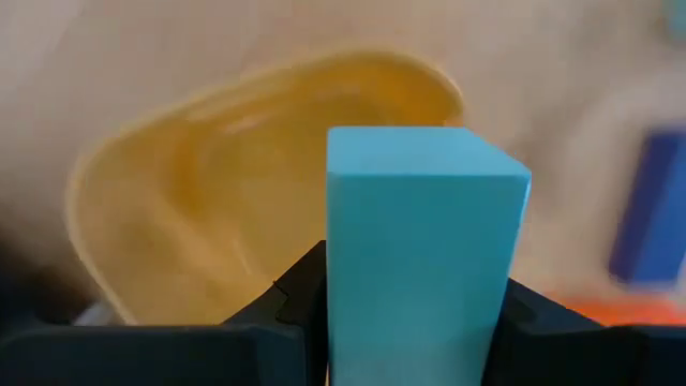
<question>Between the pale teal block located at [417, 236] and the spot at pixel [97, 74], which is further from where the shot was taken?</question>
<answer>the spot at pixel [97, 74]</answer>
<question>Give the depth of the spot at pixel [161, 88] relative to the camera.</question>
<answer>around 13 centimetres</answer>
<question>Which is nearer in depth, the spot at pixel [604, 95] or the spot at pixel [456, 166]?</question>
<answer>the spot at pixel [456, 166]</answer>
<question>How far into the scene is the spot at pixel [184, 238], counting from the camera?</question>
<answer>around 16 centimetres</answer>
<question>camera distance: the spot at pixel [448, 294] less than the spot at pixel [90, 107]?</question>
<answer>yes</answer>
<question>The pale teal block located at [417, 236] to the spot at pixel [97, 74], how far?</question>
<answer>around 13 centimetres</answer>
